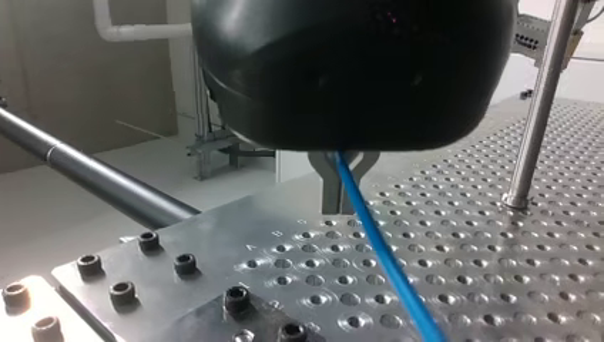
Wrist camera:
Operator: what is distance of the spot at [258, 178] to the camera
Robot: It's 80.7in away.
Operator: What's the camera's distance to the spot at [472, 183]?
Robot: It's roughly 12.6in from the lens.
Operator: Under 30in from the camera, the spot at [77, 154]? Yes or no?
Robot: yes
Operator: Does the gap between the lens and the spot at [259, 198] exceed 20in? Yes or no?
Robot: no
Operator: Now find how far the spot at [408, 242] is from the spot at [472, 183].
Robot: About 4.5in apart.
Operator: Need depth of the spot at [279, 267] from the camera.
Robot: That's 8.2in.
